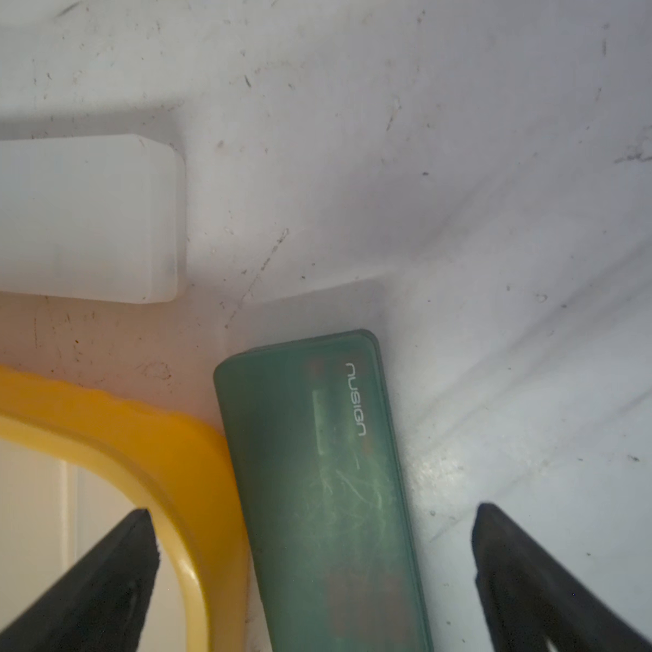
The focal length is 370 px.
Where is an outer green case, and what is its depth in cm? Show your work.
Location: (302, 395)
Opposite edges: (244, 517), (402, 488)
Size in pixels = sqrt((402 - 244)^2 + (517 - 488)^2) = 161 px
Actual size: about 6.6 cm
Distance = focal length * actual size / size in pixels = 370 * 6.6 / 161 = 15.2 cm
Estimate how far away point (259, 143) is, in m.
0.163
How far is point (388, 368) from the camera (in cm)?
16.1
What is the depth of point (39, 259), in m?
0.172
